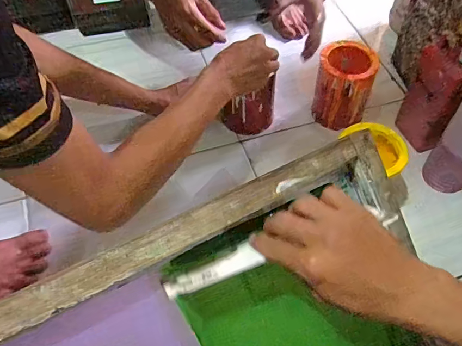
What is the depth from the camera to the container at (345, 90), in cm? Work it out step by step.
Edge pixels: (351, 40), (337, 131)
True size across the view ≈ 18.2 cm
Size in the image = √((351 - 337)² + (131 - 40)²) = 92 px
Focal length ≈ 390 px
Distance from the camera = focal length · true size / size in the image = 390 · 18.2 / 92 = 77.2 cm
